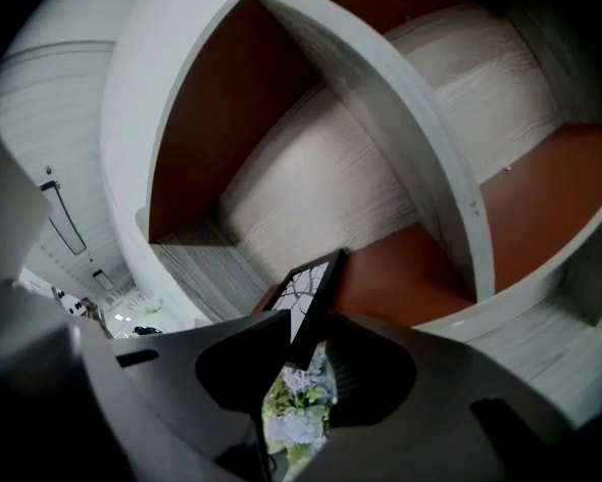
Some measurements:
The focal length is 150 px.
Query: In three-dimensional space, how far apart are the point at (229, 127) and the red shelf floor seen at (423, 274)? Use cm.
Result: My estimate is 22.5 centimeters.
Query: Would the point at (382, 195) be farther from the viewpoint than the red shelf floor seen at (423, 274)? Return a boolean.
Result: True
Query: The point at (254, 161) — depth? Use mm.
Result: The point at (254, 161) sits about 208 millimeters away.
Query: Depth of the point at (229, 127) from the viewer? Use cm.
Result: Maybe 12.8 centimeters.
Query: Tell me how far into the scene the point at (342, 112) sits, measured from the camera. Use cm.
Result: I'd estimate 14.1 centimeters.
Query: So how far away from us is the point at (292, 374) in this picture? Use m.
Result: 0.155 meters from the camera.
